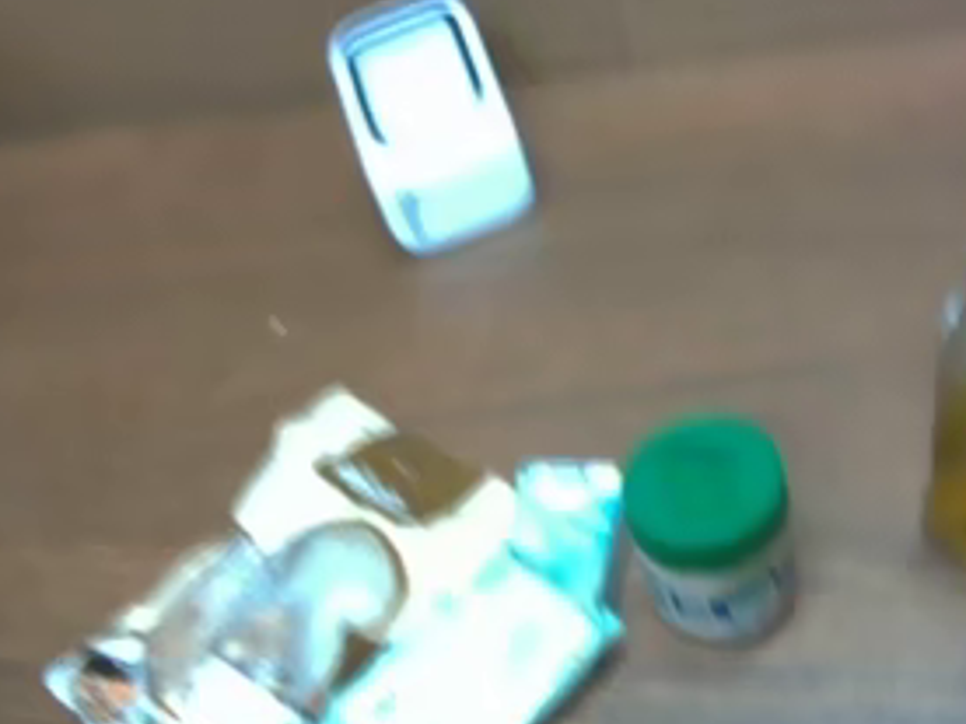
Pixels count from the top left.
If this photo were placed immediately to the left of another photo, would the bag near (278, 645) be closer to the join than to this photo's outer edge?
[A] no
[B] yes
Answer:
A
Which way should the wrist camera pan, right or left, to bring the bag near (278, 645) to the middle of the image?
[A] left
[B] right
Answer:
A
